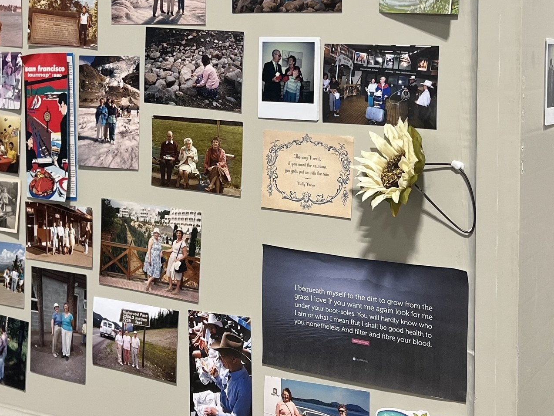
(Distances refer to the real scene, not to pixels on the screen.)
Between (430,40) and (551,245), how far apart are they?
0.43 m

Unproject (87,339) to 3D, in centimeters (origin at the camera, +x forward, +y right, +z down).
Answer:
(167, -36, 24)

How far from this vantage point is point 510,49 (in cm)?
126

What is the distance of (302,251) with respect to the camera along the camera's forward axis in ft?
4.79

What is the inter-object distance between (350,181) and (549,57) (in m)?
0.38

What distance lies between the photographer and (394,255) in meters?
1.39

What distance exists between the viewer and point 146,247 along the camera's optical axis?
1.59 m

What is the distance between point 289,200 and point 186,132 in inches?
8.7

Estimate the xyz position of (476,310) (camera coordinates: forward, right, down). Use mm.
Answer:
(1359, 298, 151)

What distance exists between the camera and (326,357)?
4.82 ft

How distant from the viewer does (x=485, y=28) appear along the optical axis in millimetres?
1267

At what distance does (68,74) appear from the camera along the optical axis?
5.24 ft

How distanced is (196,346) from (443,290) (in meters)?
0.45

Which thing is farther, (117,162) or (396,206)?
(117,162)

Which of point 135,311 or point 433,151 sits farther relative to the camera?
point 135,311

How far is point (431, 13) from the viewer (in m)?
1.30

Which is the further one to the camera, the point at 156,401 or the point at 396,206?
the point at 156,401

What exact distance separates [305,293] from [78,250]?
1.51 feet

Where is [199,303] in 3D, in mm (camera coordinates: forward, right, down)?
(1558, -135, 164)

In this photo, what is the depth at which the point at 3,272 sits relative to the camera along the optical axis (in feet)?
5.72

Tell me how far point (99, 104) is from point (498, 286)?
762 mm
